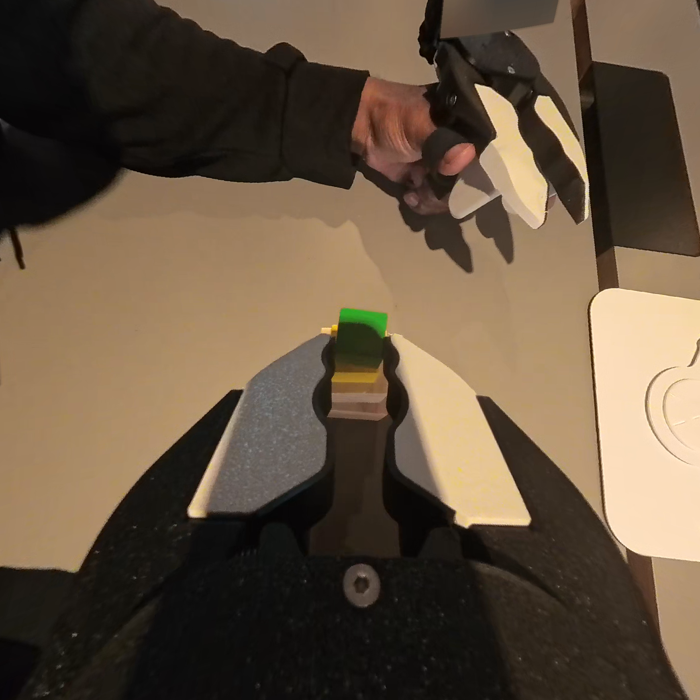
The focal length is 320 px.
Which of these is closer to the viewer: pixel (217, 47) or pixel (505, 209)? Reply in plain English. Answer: Between pixel (505, 209) and pixel (217, 47), the nearer to the camera turns out to be pixel (217, 47).
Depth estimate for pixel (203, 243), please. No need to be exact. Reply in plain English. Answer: Pixel (203, 243) appears at a camera distance of 0.30 m.
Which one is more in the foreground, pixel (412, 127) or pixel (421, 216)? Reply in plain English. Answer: In the depth comparison of pixel (412, 127) and pixel (421, 216), the closer one is pixel (412, 127).
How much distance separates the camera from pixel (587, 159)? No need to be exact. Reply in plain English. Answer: The distance between the camera and pixel (587, 159) comes out to 0.36 m.
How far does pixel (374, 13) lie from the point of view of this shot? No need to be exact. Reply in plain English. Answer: Measured from the camera, pixel (374, 13) is 0.40 m away.
